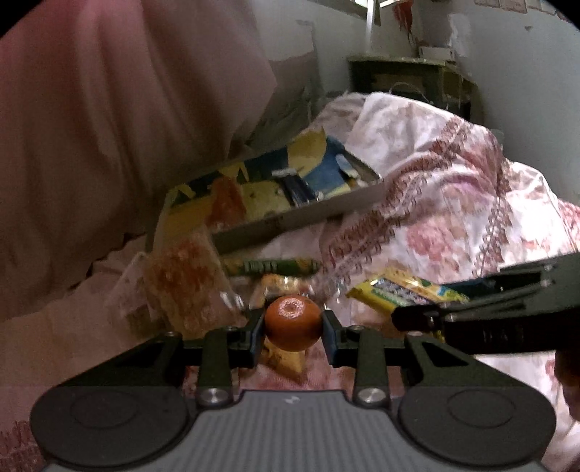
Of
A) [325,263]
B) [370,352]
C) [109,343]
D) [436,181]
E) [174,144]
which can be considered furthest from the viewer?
[174,144]

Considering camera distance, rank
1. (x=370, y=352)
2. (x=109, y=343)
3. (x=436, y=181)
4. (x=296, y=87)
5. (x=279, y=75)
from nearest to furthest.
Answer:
1. (x=370, y=352)
2. (x=109, y=343)
3. (x=436, y=181)
4. (x=279, y=75)
5. (x=296, y=87)

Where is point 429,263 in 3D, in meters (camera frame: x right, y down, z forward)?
(0.174, 0.016, 0.319)

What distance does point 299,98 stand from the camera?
2.483ft

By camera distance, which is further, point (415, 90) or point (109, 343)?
point (415, 90)

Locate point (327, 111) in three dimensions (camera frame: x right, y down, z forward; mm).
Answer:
(84, -359, 623)

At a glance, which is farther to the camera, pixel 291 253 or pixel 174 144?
pixel 174 144

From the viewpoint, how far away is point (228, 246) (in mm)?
342

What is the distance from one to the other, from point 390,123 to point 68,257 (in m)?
0.697

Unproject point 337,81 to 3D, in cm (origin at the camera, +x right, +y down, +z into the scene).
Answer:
(16.3, -64.8, 87.6)

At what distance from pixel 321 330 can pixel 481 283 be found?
13.0 cm

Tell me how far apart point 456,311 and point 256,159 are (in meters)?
0.500

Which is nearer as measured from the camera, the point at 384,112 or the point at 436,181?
the point at 436,181

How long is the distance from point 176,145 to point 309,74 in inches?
22.11

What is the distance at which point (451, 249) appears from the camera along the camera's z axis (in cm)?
32.7

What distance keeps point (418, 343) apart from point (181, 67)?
532 mm

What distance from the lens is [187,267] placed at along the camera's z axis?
0.239m

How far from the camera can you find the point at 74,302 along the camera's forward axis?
265 mm

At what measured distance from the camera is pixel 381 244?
348 mm

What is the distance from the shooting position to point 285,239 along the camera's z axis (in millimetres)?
340

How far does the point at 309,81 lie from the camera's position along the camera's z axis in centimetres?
77.6

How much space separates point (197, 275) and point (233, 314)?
1.96 inches

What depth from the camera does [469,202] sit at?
37.6 cm
